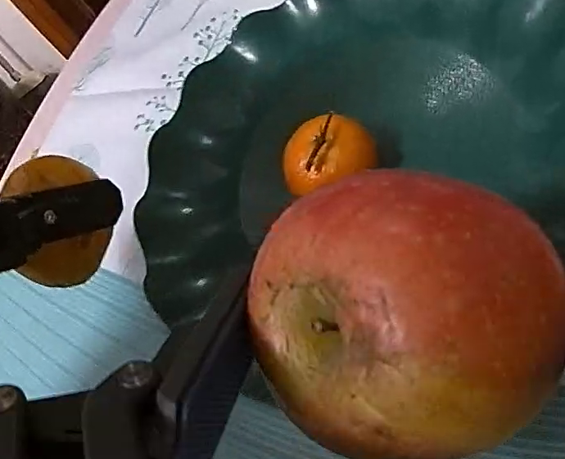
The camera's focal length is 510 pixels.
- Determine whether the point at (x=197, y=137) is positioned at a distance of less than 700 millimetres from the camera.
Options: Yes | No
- Yes
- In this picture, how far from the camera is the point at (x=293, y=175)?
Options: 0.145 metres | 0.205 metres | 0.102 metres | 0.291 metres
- 0.205 metres
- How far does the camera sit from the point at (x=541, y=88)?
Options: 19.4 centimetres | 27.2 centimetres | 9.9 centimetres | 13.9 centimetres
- 19.4 centimetres
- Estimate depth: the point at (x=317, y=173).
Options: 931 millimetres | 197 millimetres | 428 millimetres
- 197 millimetres
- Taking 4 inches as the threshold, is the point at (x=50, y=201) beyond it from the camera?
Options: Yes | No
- Yes
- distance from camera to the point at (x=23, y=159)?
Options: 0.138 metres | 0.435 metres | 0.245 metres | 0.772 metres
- 0.435 metres
